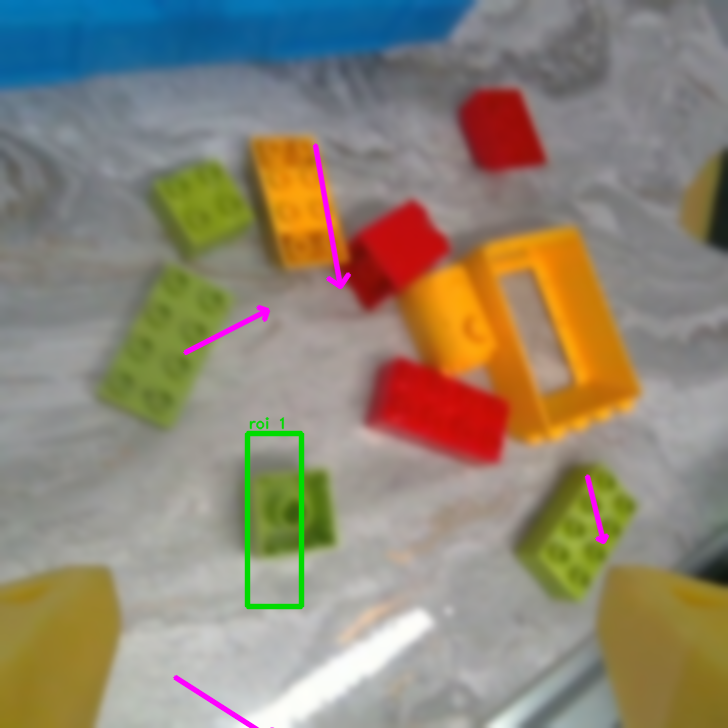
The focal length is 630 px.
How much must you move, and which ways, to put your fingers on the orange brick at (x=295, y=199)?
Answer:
2.8 centimeters to the left, 1.8 centimeters up, 21.7 centimeters forward
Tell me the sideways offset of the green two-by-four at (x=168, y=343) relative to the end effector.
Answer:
7.6 centimeters to the left
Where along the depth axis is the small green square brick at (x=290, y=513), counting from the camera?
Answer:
25.1 centimeters
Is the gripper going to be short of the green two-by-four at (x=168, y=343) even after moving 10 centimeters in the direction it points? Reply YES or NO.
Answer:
YES
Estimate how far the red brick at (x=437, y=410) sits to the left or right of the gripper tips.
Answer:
3.7 centimeters to the right
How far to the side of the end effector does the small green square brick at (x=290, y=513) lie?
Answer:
2.6 centimeters to the left
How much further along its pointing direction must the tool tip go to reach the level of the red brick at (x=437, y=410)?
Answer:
17.9 centimeters
